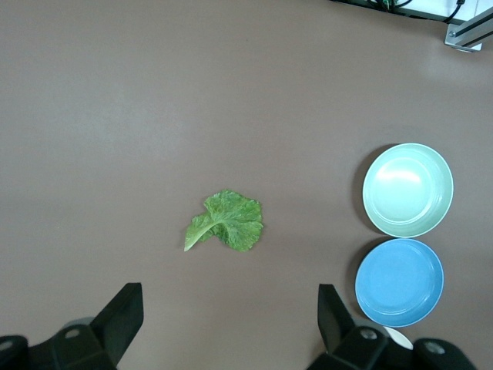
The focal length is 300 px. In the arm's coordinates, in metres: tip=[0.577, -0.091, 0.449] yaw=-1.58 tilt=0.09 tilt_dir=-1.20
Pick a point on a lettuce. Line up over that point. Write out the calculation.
Lettuce: pixel (232, 219)
Spot straight below the gripper: (226, 206)
Offset right in the picture ~ 0.010 m
Offset up in the picture ~ -0.026 m
Picture right, in the arm's axes = (cos(yaw), sin(yaw)) = (cos(-1.58), sin(-1.58)) = (-0.009, -1.000)
Picture up, in the arm's axes = (-sin(yaw), cos(yaw)) = (1.000, -0.009)
Move = offset right * picture right + offset up * picture up = 0.010 * (-0.009, -1.000) + (-0.026) * (1.000, -0.009) = (-0.026, -0.010) m
New position = tip + move = (0.577, -0.091) + (-0.026, -0.010) = (0.551, -0.101) m
Distance to move = sqrt((-0.026)**2 + (-0.010)**2) = 0.028 m
Lined up to begin with (within 0.02 m)? 0.028 >= 0.02, so no
